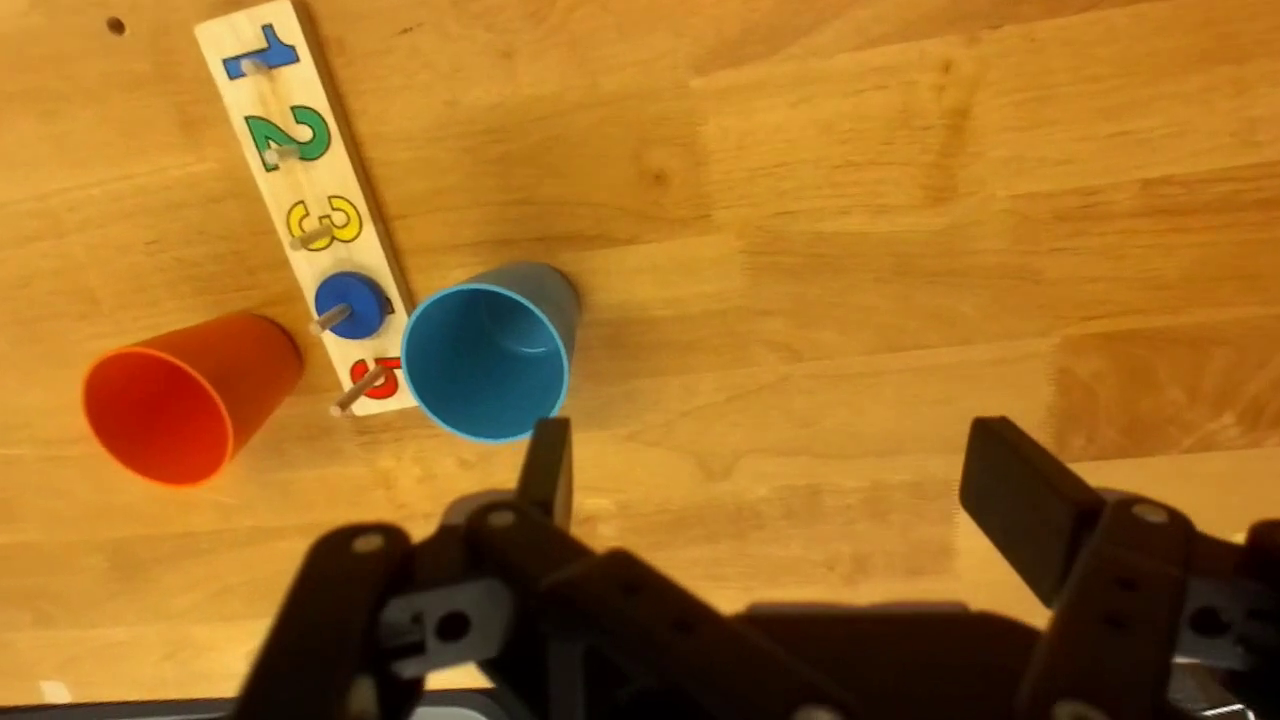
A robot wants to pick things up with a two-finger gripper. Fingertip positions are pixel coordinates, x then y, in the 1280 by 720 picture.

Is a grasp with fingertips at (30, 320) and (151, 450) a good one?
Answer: No

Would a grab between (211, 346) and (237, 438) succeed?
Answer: No

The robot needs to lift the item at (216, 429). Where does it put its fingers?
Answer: [[135, 324], [253, 460]]

